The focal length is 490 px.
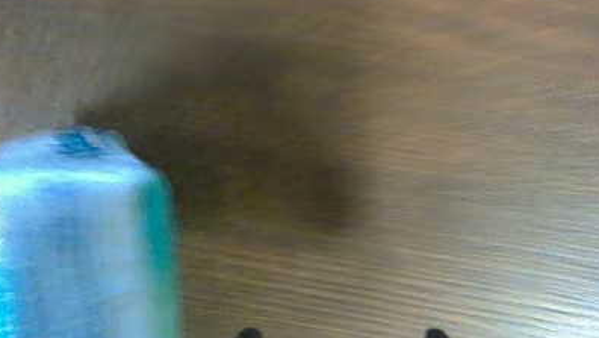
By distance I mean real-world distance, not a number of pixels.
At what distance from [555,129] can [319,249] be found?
0.06 meters

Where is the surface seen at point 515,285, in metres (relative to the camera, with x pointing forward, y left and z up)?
(0.112, -0.051, -0.028)

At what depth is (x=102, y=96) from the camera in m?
0.12

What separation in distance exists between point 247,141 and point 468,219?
0.05m

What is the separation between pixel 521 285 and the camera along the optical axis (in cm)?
11.2

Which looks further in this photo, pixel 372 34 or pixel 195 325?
pixel 195 325

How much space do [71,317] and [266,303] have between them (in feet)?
0.16

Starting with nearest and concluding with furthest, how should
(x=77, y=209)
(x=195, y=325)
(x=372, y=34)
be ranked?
(x=77, y=209)
(x=372, y=34)
(x=195, y=325)

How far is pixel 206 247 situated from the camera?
12.3cm

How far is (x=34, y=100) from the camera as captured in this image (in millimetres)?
124

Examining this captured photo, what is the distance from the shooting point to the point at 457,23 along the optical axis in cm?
10.3

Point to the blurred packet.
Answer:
(61, 282)

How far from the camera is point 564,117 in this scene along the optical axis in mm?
103

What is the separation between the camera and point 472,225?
11.1cm

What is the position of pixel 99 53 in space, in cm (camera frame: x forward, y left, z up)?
(11.9, 4.7, 2.7)

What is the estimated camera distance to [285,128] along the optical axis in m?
0.11

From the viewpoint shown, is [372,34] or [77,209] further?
[372,34]

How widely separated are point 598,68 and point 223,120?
8.4 cm
